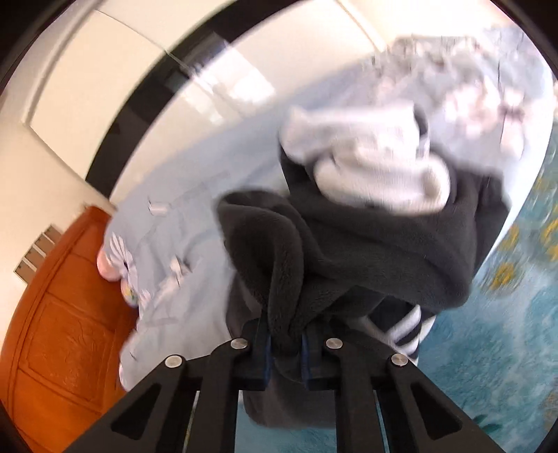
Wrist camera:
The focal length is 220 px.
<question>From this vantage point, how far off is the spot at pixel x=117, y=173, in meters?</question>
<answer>Approximately 1.081 m.</answer>
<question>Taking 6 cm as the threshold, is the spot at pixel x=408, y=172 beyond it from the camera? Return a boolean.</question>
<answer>True</answer>
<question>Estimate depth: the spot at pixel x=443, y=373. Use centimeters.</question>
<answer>Approximately 11.4 cm.</answer>
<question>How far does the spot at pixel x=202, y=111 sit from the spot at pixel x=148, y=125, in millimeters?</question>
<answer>Approximately 351 mm.</answer>
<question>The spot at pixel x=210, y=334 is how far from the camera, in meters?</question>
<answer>Approximately 0.267 m.</answer>
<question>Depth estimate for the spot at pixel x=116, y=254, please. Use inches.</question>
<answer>Approximately 24.5 in.</answer>
